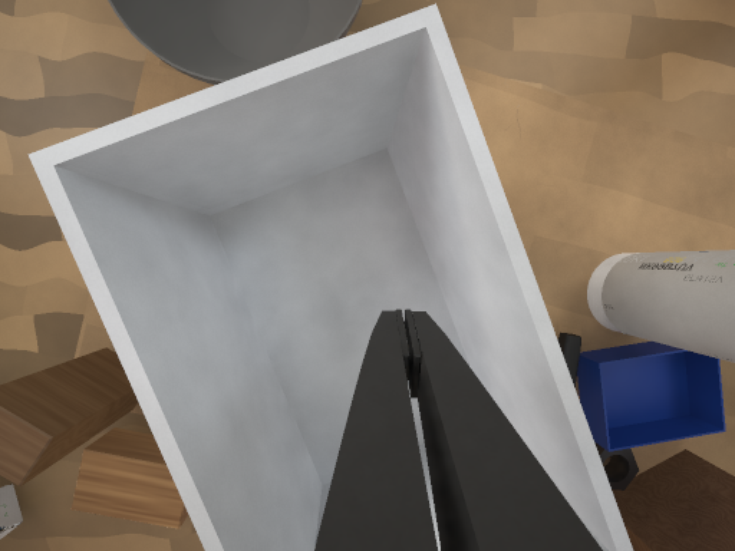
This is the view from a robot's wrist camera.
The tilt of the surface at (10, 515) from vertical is 0°.
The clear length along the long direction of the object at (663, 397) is 0.09 metres.
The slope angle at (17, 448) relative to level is 0°.
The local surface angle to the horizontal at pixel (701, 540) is 90°.
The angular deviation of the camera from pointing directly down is 4°.
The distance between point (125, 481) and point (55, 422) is 0.08 metres.
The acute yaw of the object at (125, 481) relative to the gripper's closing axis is 13°.
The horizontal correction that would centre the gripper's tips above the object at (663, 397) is 0.22 metres.
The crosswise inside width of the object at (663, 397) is 0.06 metres.
